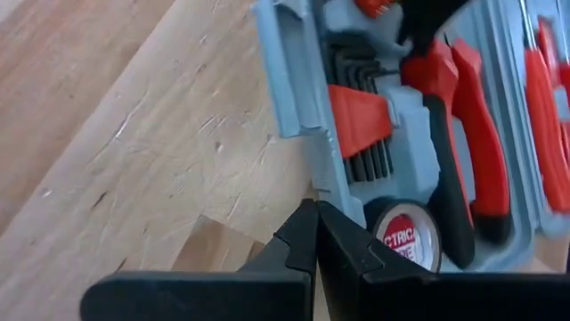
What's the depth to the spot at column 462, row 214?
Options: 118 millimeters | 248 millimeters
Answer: 118 millimeters
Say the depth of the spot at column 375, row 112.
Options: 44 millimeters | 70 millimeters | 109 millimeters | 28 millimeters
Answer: 109 millimeters
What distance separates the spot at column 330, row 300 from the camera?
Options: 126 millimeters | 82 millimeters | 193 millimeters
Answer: 82 millimeters
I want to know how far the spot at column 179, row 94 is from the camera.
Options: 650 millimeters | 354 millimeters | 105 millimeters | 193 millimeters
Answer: 105 millimeters
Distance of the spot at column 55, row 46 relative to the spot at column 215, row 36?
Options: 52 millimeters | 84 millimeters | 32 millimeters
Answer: 52 millimeters
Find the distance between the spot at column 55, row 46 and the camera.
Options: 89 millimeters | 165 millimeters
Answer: 89 millimeters
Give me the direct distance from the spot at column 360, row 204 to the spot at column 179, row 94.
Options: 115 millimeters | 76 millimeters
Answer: 76 millimeters
